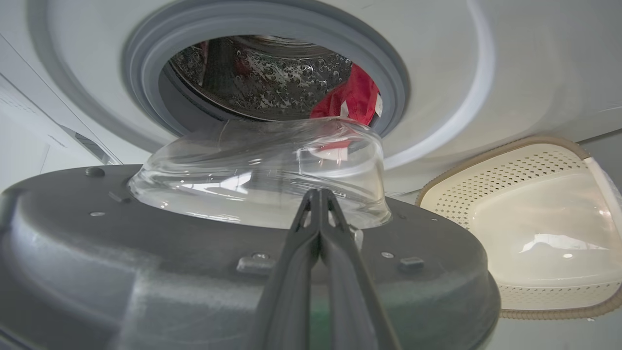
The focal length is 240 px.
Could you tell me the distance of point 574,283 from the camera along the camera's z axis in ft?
0.985

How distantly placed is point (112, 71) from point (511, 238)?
54.8 cm

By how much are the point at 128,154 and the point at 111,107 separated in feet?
0.365

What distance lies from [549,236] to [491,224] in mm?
73

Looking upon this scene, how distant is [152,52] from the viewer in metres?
0.179

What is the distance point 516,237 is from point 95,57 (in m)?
0.556

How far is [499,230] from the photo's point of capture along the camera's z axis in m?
0.377

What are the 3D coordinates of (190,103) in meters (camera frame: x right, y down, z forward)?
(-0.142, -0.084, 0.287)

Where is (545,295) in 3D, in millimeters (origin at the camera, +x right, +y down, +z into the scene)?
(337, 174, 324)

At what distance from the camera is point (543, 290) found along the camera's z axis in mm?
327

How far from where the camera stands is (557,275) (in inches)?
12.45

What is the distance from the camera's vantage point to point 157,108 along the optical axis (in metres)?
0.241

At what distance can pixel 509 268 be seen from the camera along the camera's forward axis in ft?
1.203

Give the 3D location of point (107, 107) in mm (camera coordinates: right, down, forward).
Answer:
(-203, -66, 236)

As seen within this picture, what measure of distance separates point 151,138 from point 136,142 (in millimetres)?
17

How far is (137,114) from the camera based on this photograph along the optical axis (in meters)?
0.253

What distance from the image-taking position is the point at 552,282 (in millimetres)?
319
